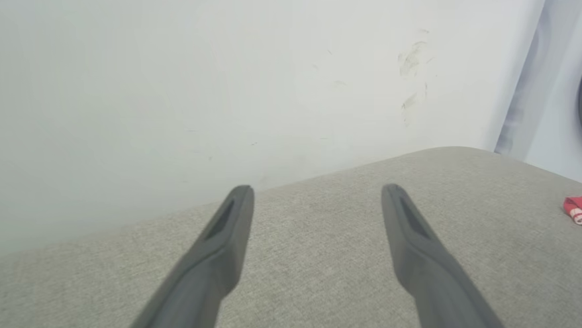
Going straight from the wall at <106, 76> to the point at <308, 316> covers 352 mm.
Going straight from the point at <421, 290> to the point at <95, 8> covers 419 mm.
Going straight from the point at <303, 94> to the point at <79, 281> covers 406 mm.
